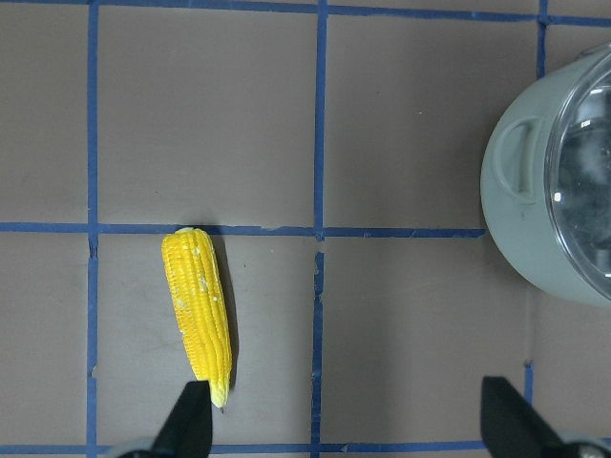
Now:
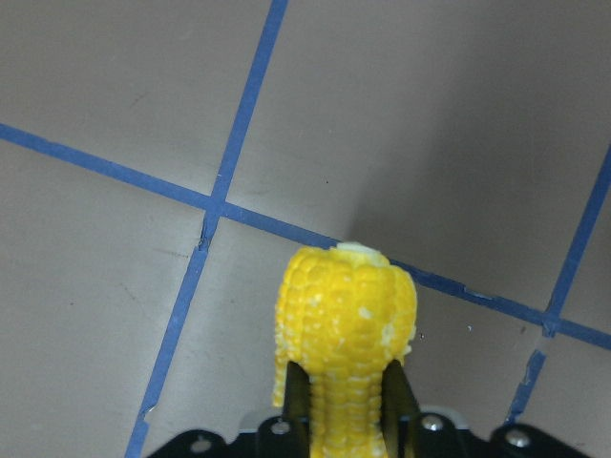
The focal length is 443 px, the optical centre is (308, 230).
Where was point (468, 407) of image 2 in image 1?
[289, 299]
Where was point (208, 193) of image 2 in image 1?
[85, 221]
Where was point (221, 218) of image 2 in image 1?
[99, 235]
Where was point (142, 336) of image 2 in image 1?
[74, 323]
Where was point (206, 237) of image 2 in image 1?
[93, 249]
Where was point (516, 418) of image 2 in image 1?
[320, 296]
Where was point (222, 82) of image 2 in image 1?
[73, 153]
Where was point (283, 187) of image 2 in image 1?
[130, 203]
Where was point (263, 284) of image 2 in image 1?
[138, 266]
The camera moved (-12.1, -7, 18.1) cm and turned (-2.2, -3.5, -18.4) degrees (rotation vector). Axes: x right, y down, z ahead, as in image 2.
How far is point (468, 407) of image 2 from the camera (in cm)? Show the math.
Same point in image 1: (289, 299)
Lens distortion: small
With the camera's turn undone = (289, 299) rotated by (2.2, 3.5, 18.4) degrees = (298, 277)
Shift in x = 298 - 468 = -170 px
Pixels from centre = 298 - 308 = -10 px
Depth = (focal length × move right - pixels from centre × move ahead) / shift = (443 × (-12.1) - (-10) × 18.1) / (-170) = (-5360.3 - (-181)) / (-170) = -5179.3 / (-170) = 30.5 cm
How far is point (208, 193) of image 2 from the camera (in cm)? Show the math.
Same point in image 1: (85, 221)
Lens distortion: small
With the camera's turn undone = (85, 221) rotated by (2.2, 3.5, 18.4) degrees = (133, 141)
Shift in x = 133 - 208 = -75 px
Pixels from centre = 133 - 308 = -175 px
Depth = (focal length × move right - pixels from centre × move ahead) / shift = (443 × (-12.1) - (-175) × 18.1) / (-75) = (-5360.3 - (-3167.5)) / (-75) = -2192.8 / (-75) = 29.2 cm
